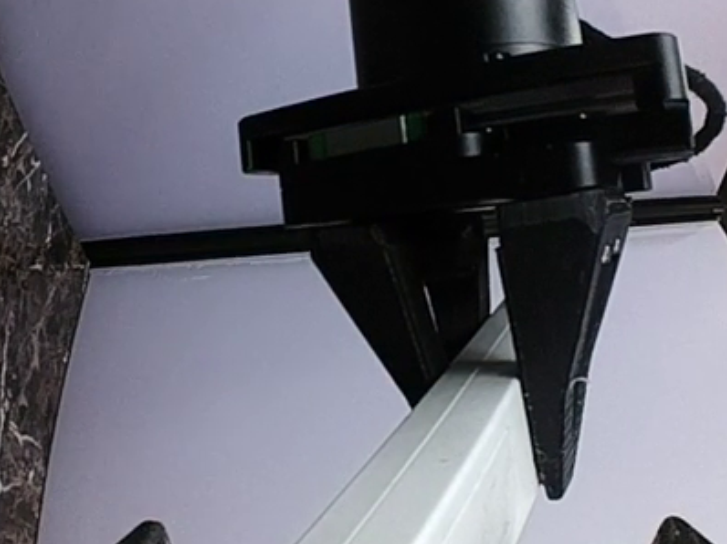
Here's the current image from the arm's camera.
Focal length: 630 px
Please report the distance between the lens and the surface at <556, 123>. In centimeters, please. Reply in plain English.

The surface at <556, 123> is at a depth of 11.0 cm.

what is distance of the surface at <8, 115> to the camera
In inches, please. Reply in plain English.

The distance between the lens and the surface at <8, 115> is 23.2 in.

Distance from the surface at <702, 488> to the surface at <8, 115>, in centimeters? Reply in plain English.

The straight-line distance between the surface at <8, 115> and the surface at <702, 488> is 86.3 cm.

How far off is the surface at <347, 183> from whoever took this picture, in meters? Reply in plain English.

The camera is separated from the surface at <347, 183> by 0.128 m.

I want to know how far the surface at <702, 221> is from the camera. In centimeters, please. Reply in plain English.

Along the camera's viewing axis, the surface at <702, 221> is 86.3 cm out.

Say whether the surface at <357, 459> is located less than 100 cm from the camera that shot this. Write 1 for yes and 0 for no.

1

